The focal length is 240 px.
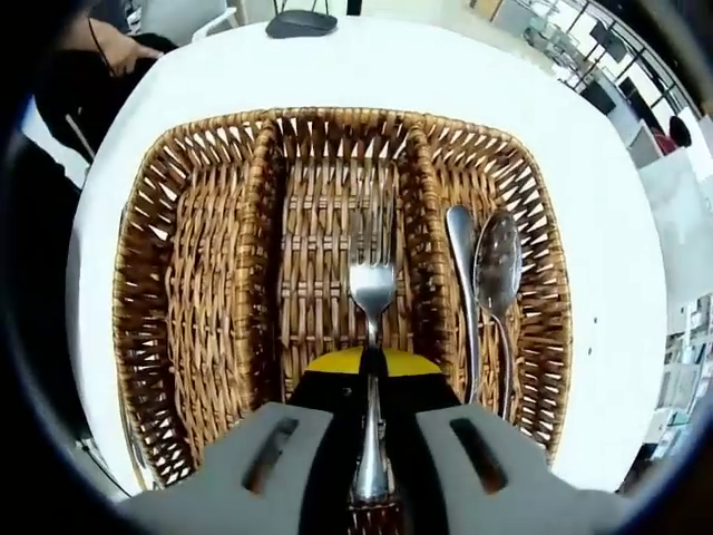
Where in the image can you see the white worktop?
[624, 256]

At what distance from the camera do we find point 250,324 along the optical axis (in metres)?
0.084

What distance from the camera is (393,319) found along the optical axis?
5.01 inches

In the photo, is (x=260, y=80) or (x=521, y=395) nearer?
(x=521, y=395)

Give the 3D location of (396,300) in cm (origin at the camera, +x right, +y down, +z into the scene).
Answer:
(1.5, 2.9, 13.0)

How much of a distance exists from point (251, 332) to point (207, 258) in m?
0.073

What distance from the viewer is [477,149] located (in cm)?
13.3

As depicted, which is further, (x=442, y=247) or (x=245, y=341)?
(x=442, y=247)

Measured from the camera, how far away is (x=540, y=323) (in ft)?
0.379

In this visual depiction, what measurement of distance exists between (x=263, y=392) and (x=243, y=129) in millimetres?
138

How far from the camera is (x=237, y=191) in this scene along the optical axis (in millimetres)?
139

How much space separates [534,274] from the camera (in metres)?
0.126

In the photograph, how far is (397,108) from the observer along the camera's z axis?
18.3 centimetres

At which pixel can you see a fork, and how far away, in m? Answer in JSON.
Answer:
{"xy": [371, 292], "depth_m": 0.123}

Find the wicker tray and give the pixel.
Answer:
(134, 290)

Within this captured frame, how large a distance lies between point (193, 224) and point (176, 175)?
1.57 inches

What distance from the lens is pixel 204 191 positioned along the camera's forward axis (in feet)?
0.441

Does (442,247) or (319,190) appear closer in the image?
(442,247)

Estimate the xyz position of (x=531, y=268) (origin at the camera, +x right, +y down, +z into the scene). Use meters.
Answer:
(0.107, 0.013, 0.128)

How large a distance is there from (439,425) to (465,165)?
15.8cm
